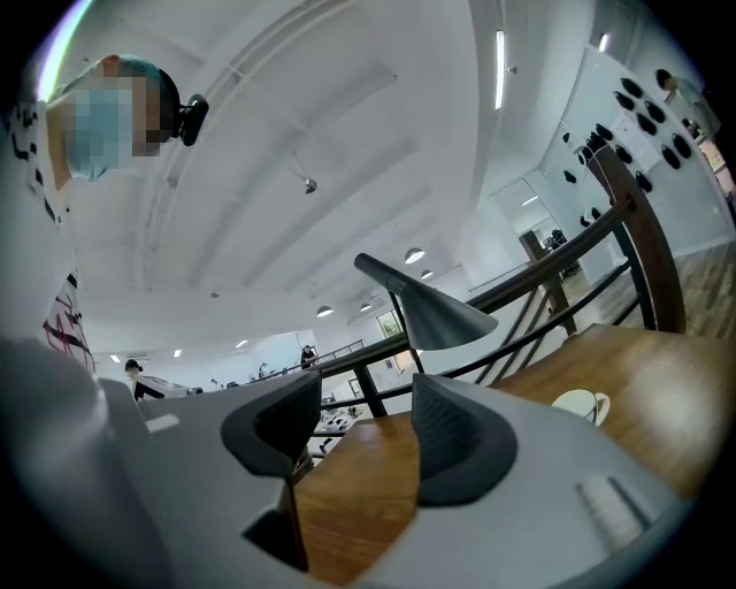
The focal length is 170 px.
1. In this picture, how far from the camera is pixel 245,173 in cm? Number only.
202
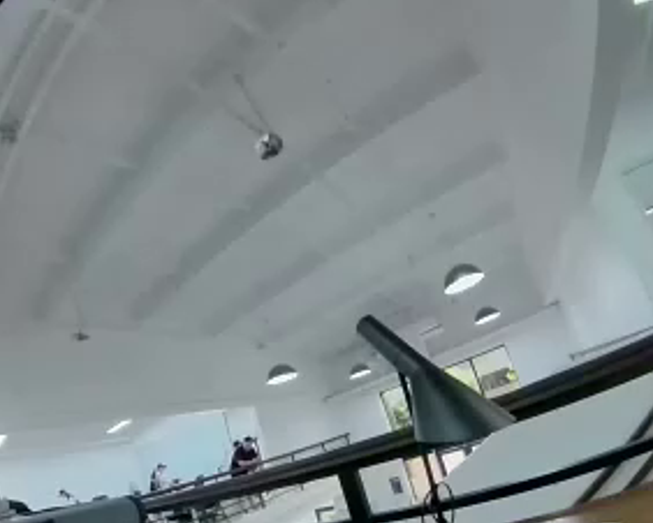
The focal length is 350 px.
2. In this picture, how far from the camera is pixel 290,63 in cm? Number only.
288
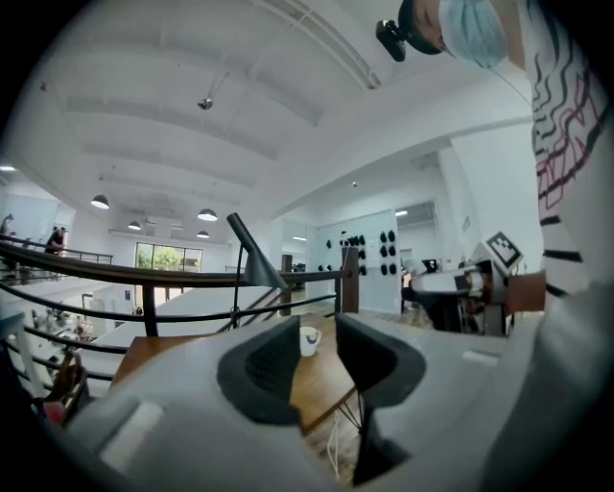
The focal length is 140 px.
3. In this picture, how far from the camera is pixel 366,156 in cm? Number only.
153
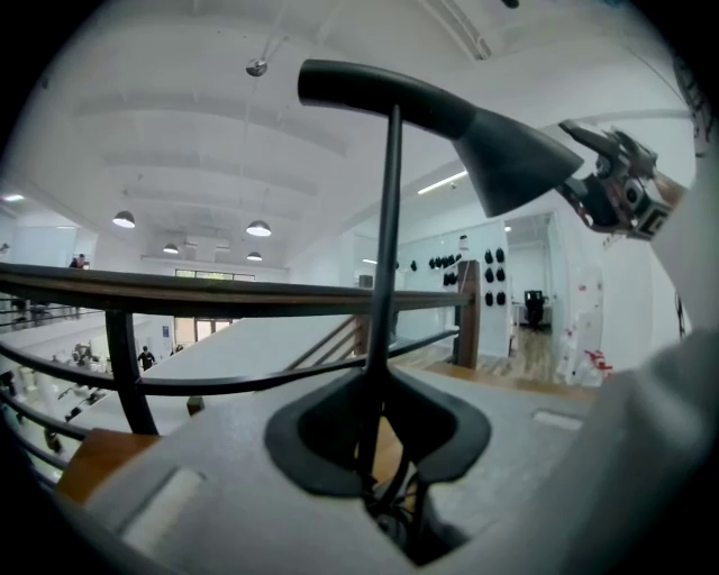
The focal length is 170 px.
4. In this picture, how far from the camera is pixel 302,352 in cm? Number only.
185
